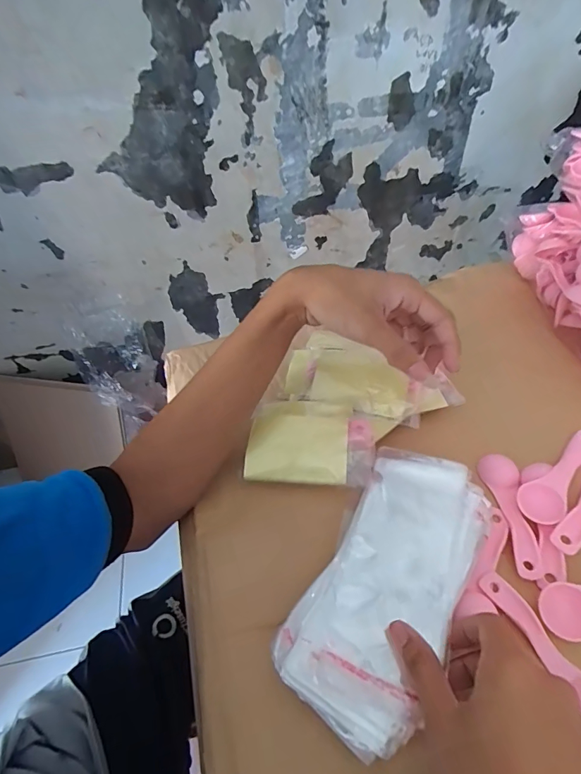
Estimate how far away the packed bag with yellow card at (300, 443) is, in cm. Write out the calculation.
Edge pixels: (247, 441), (373, 448)
Actual size across the line of sight ≈ 11.7 cm
Size in pixels = sqrt((373 - 247)^2 + (448 - 441)^2) = 126 px
Focal length ≈ 400 px
Distance = focal length * actual size / size in pixels = 400 * 11.7 / 126 = 37.1 cm
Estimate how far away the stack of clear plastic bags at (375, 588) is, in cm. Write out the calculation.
Edge pixels: (463, 465), (362, 762)
Actual size across the line of sight ≈ 23.3 cm
Size in pixels = sqrt((463 - 362)^2 + (762 - 465)^2) = 314 px
Distance = focal length * actual size / size in pixels = 400 * 23.3 / 314 = 29.7 cm
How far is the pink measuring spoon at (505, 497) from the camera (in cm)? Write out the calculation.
Edge pixels: (491, 455), (541, 579)
Actual size across the line of sight ≈ 11.6 cm
Size in pixels = sqrt((541 - 491)^2 + (579 - 455)^2) = 134 px
Distance = focal length * actual size / size in pixels = 400 * 11.6 / 134 = 34.6 cm
